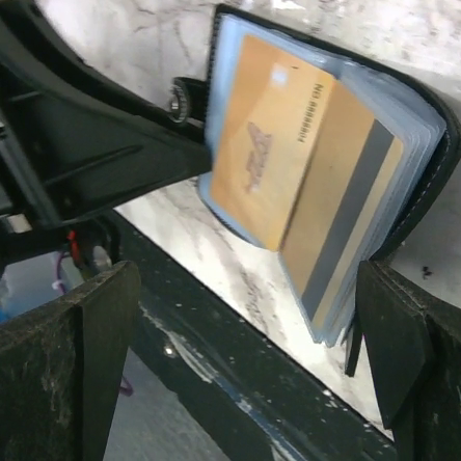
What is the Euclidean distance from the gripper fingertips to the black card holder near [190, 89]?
12.0 cm from the fingertips.

